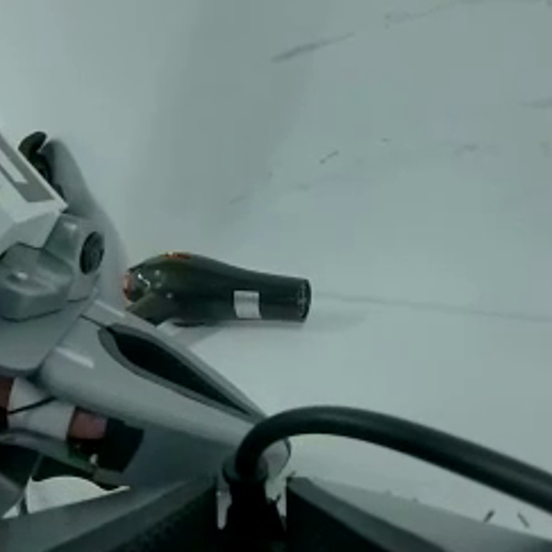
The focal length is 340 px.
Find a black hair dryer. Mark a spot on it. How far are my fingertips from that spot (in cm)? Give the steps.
Where the fingertips would meet: at (241, 477), depth ≈ 10.7 cm
Black hair dryer: at (219, 291), depth ≈ 36.5 cm
Forward = object depth - fingertip depth = 36.5 - 10.7 = 25.8 cm
Right of the fingertips ≈ -4.0 cm
Down from the fingertips ≈ -7.9 cm
Distance = sqrt(forward^2 + right^2 + down^2) = sqrt(25.8^2 + (-4.0)^2 + (-7.9)^2) = 27.3 cm
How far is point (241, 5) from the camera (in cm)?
35.0
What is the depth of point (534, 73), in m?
0.219
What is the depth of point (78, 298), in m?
0.131
